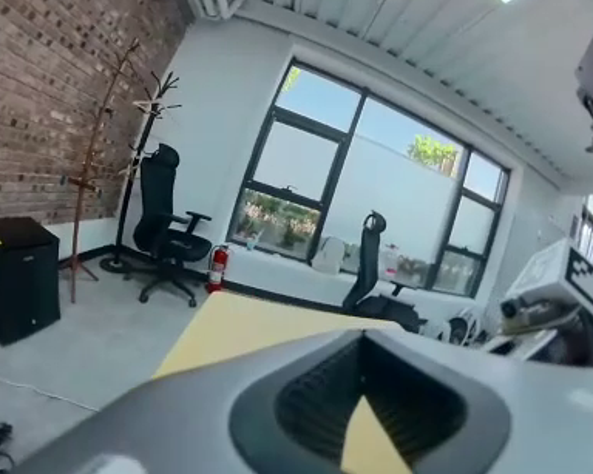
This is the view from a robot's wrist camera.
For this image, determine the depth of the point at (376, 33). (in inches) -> 68.2 inches
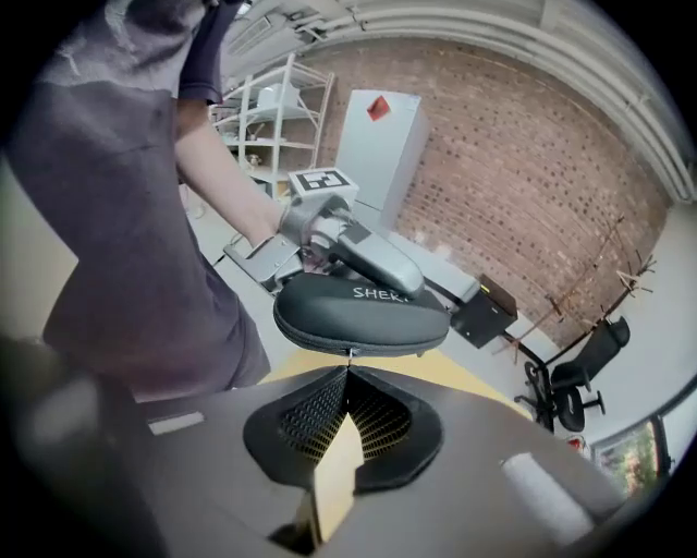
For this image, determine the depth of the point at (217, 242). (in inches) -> 63.1 inches
